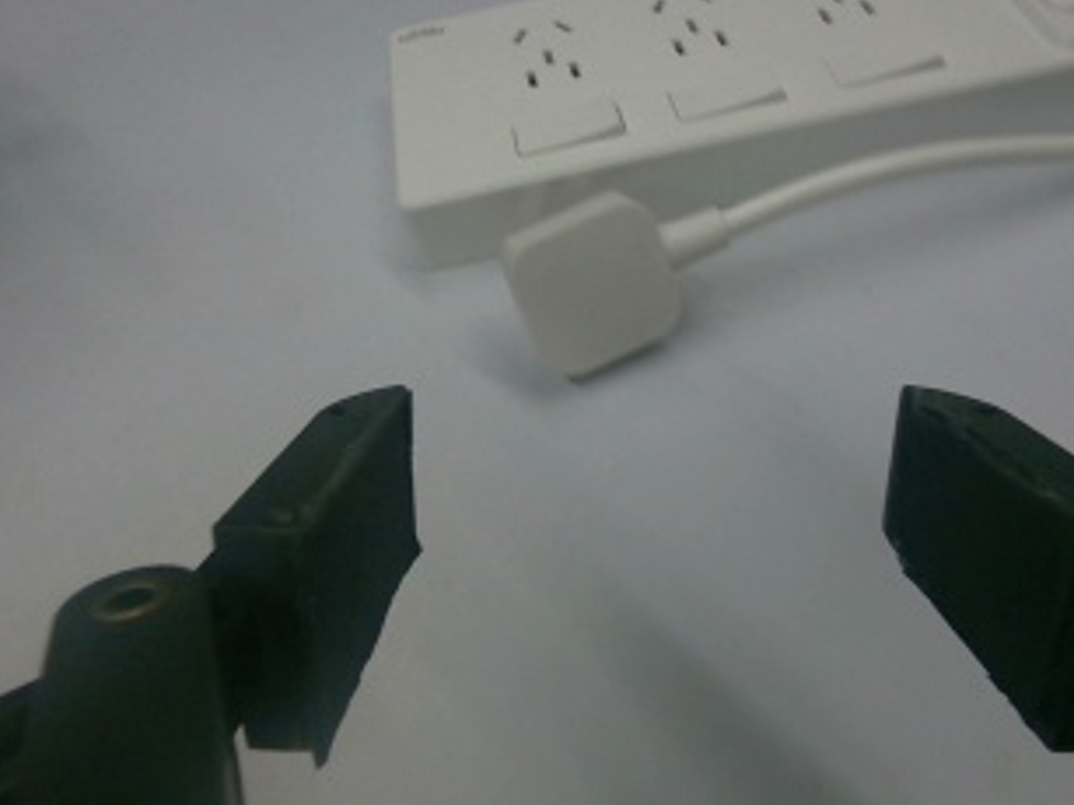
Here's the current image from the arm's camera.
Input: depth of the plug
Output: roughly 17.1 centimeters
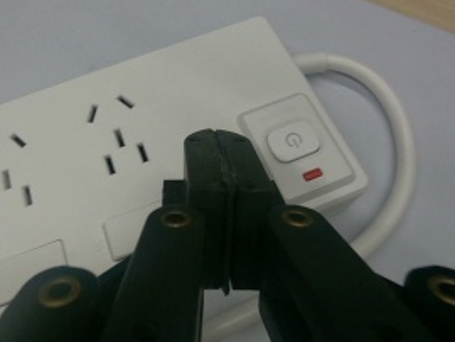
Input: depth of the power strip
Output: roughly 13.2 centimeters
